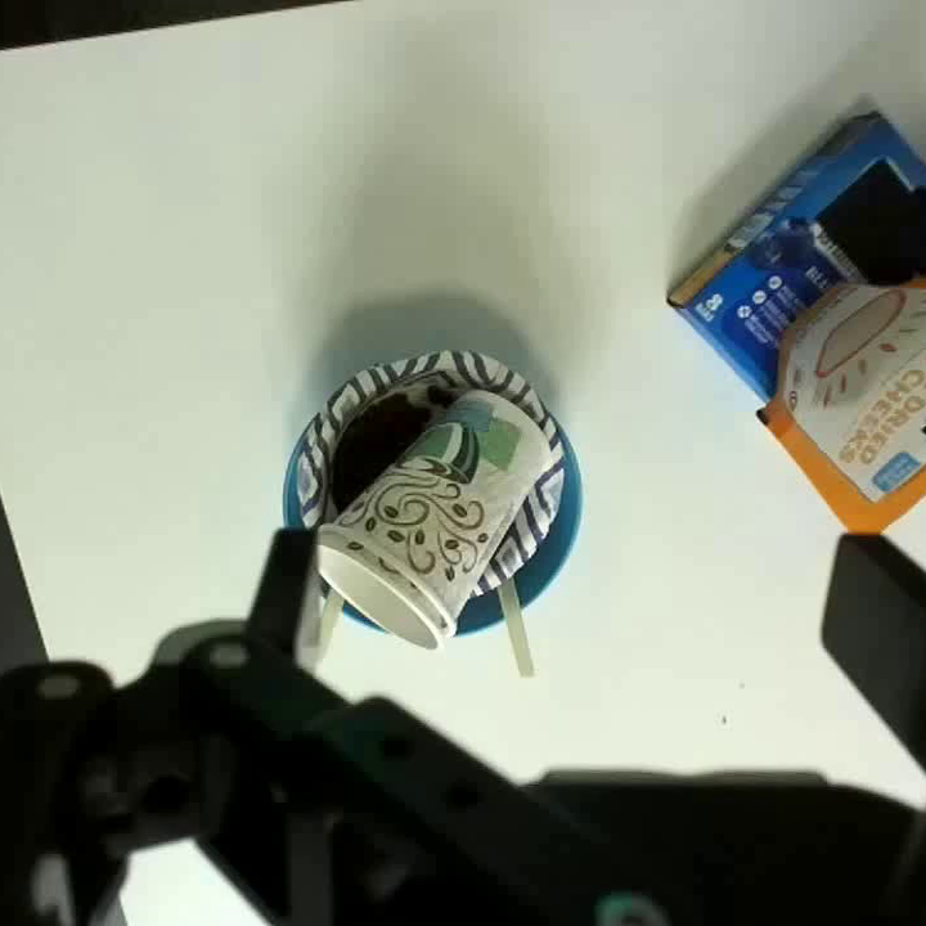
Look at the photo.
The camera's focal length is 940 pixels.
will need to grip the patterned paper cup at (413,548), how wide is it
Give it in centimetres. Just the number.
7.1
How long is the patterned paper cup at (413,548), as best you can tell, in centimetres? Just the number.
13.5
